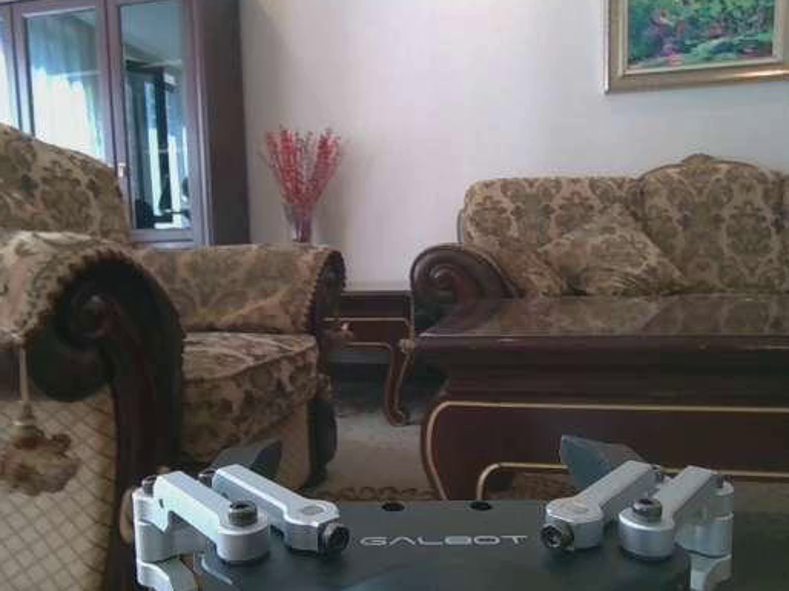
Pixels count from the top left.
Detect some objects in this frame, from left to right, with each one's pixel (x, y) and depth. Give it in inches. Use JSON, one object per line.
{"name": "patterned cushion", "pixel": [237, 386], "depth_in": 42.9}
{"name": "patterned cushion", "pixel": [267, 287], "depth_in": 62.7}
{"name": "glass vase", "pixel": [300, 223], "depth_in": 115.8}
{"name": "red flower bouquet", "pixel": [303, 166], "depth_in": 117.7}
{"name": "wooden side table", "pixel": [379, 316], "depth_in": 87.4}
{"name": "patterned cushion", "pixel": [608, 254], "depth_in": 91.2}

